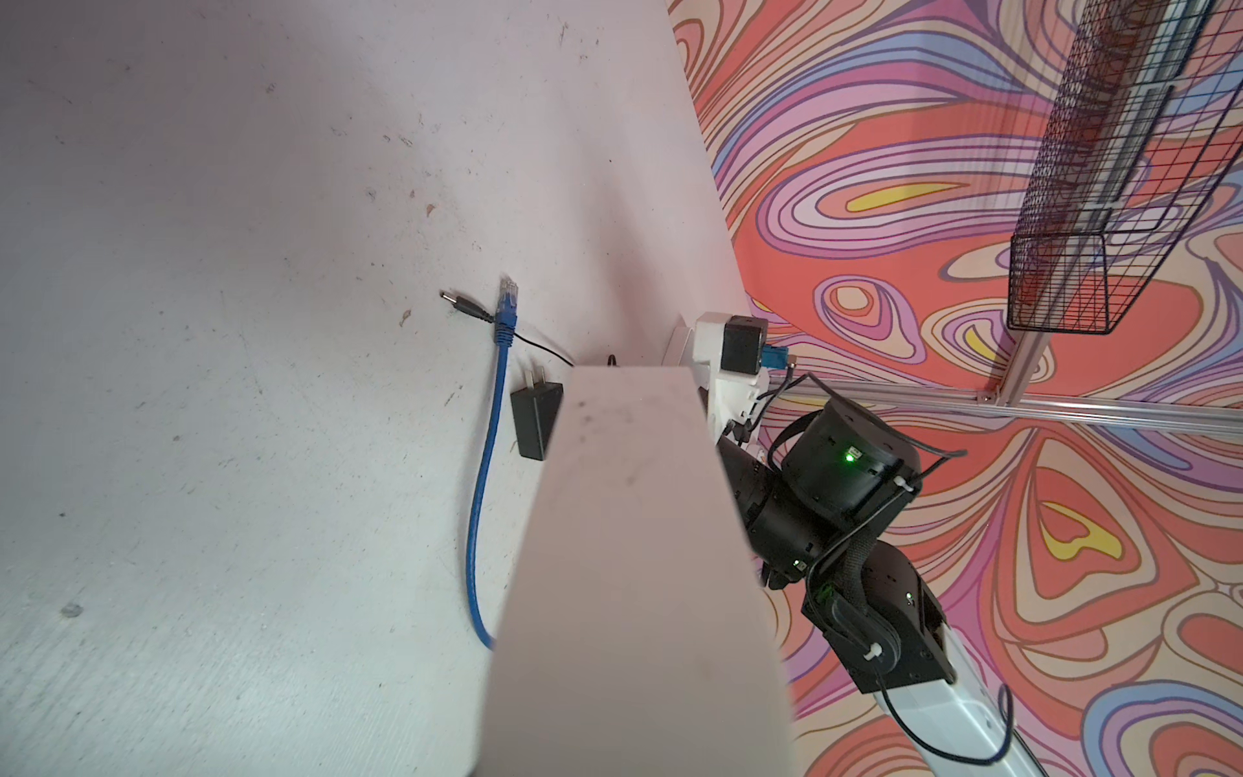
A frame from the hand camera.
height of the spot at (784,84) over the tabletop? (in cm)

Its height is 10.2 cm.

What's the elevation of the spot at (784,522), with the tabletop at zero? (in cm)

Its height is 18.9 cm.

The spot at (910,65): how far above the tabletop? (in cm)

It's 24.1 cm up.

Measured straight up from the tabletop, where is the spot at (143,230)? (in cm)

It's 0.0 cm up.

